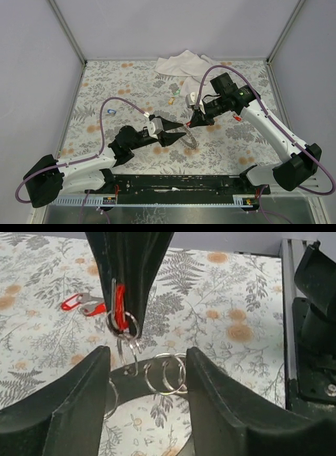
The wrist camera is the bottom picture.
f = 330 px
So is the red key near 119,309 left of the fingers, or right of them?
Left.

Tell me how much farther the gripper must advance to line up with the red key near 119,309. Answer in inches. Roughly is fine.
1 in.

